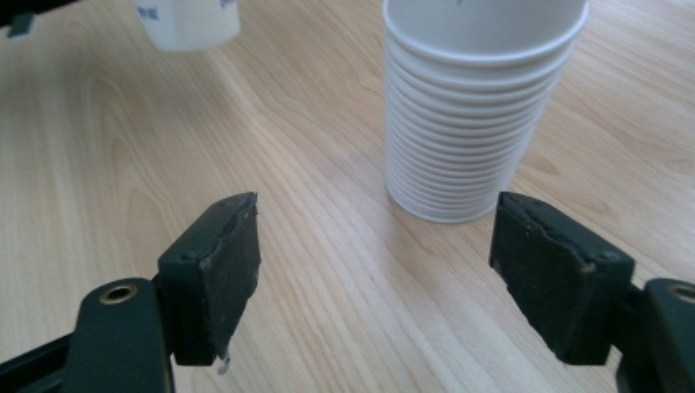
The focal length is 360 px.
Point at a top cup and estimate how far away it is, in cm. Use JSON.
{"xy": [469, 31], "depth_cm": 11.0}
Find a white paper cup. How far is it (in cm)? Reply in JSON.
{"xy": [189, 25], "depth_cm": 19.3}
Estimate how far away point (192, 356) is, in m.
0.071
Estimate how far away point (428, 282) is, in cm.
18.1
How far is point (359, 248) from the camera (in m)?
0.196
